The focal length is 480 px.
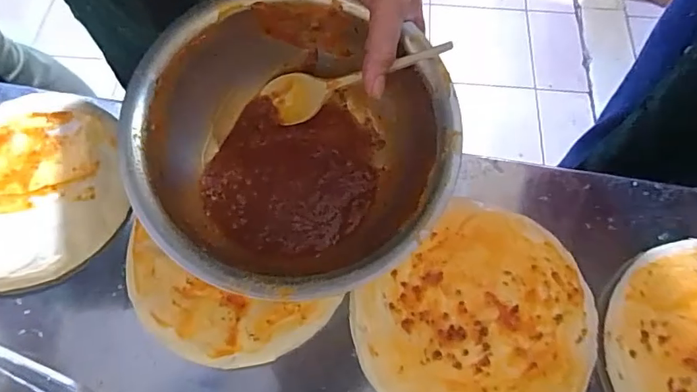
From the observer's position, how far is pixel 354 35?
1.062 ft

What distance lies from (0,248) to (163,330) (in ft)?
0.563

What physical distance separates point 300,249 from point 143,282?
0.563 ft

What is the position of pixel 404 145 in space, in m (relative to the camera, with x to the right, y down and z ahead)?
(0.039, -0.036, 0.339)

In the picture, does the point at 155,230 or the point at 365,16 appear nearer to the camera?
the point at 155,230

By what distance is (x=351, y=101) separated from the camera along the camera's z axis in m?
0.365

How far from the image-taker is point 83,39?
4.773 feet

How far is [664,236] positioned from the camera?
1.521 ft

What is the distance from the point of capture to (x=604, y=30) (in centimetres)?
148.9

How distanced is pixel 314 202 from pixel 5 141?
332mm

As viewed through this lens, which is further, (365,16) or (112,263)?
(112,263)

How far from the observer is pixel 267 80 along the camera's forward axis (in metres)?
0.359

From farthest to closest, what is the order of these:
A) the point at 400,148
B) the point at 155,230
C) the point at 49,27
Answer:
the point at 49,27 → the point at 400,148 → the point at 155,230

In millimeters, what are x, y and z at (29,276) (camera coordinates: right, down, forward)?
(-279, 70, 412)

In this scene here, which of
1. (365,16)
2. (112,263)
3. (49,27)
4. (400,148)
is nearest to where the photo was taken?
(365,16)

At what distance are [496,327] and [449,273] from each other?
5.7cm

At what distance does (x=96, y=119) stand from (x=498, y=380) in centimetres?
44.3

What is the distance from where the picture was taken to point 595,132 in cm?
73.6

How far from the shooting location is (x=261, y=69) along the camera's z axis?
0.357m

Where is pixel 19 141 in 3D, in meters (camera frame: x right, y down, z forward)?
(-0.320, -0.053, 0.453)

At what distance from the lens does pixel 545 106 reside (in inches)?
54.02

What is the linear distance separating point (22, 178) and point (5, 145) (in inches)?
1.68

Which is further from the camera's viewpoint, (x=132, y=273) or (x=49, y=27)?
(x=49, y=27)
